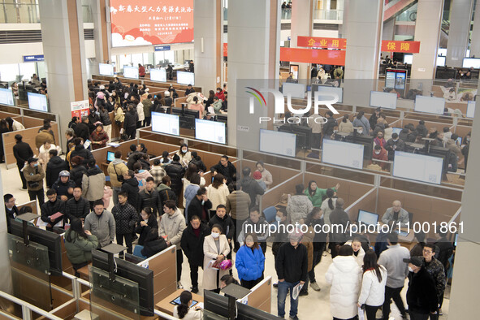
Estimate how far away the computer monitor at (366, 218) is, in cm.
751.2
